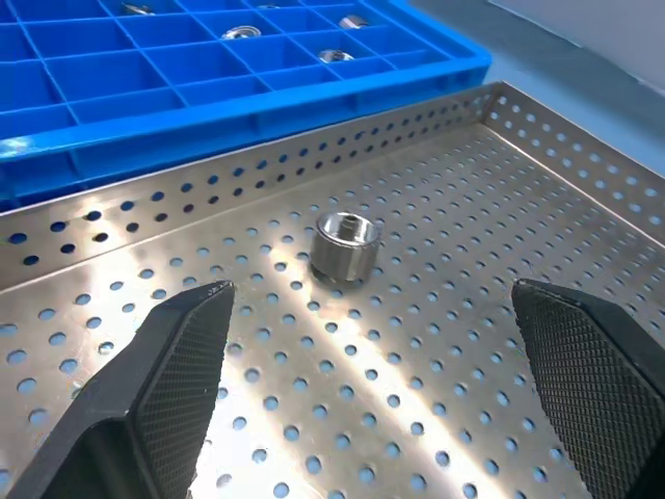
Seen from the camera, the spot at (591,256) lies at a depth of 299 mm.
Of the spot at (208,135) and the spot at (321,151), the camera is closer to the spot at (208,135).
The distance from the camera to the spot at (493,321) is 239 mm.
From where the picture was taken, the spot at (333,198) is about 289 mm away.
